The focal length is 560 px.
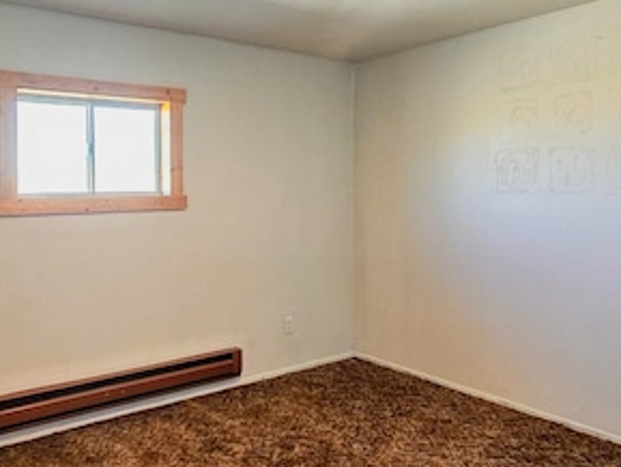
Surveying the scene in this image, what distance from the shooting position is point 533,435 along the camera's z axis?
10.5 feet

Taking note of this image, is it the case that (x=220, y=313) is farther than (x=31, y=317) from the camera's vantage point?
Yes

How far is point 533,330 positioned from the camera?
3.48 metres

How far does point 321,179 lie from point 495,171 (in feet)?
4.20

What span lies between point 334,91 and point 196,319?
6.58 ft

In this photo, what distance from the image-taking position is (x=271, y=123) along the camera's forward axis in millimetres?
3956

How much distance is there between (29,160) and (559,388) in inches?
129

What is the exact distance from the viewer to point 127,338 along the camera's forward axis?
337 centimetres

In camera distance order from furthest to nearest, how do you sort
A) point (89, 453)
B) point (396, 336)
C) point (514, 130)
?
1. point (396, 336)
2. point (514, 130)
3. point (89, 453)

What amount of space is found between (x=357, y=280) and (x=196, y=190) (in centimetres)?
159

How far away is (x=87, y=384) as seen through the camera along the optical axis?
3.17m

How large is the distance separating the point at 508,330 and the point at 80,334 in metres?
2.57

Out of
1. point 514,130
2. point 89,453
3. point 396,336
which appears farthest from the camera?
point 396,336

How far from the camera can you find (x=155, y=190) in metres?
3.51

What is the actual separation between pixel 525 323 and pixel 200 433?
2012 millimetres

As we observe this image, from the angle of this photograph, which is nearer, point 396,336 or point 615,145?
point 615,145

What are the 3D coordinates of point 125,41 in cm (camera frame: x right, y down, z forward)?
(-111, -115, 322)

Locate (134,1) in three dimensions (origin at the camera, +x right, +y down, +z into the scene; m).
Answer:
(-0.93, -1.22, 2.82)

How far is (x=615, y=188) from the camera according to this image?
10.1ft

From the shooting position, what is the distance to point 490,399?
3701mm

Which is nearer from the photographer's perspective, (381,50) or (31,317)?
(31,317)

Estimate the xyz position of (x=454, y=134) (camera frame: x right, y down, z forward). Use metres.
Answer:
(0.95, -0.67, 3.78)

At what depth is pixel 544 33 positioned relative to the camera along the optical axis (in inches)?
129
